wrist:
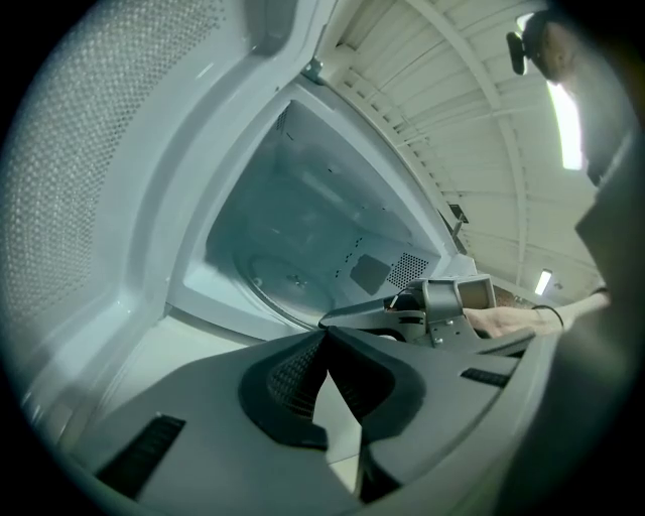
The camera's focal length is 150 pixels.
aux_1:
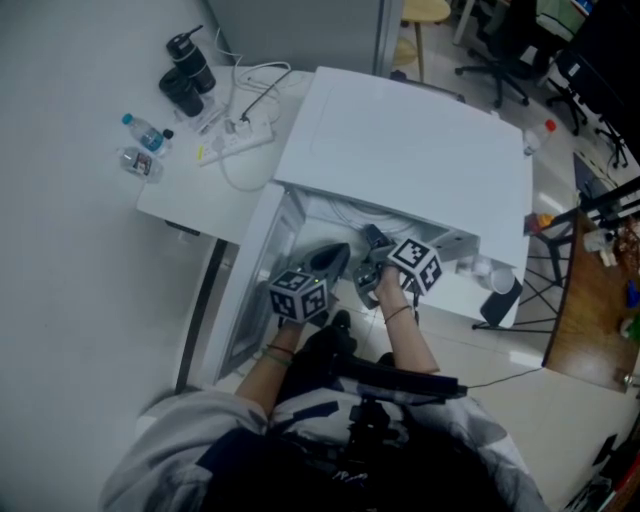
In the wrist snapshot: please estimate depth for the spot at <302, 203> about 347 millimeters
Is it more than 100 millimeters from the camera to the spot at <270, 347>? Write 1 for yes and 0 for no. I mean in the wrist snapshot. 0
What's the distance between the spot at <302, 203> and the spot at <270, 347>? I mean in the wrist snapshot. about 326 millimeters
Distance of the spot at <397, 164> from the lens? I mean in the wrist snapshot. about 132 millimeters
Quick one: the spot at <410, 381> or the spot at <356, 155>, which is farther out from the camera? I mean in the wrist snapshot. the spot at <356, 155>
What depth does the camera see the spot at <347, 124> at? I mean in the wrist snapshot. about 104 millimeters
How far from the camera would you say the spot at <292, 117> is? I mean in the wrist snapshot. about 106 millimeters
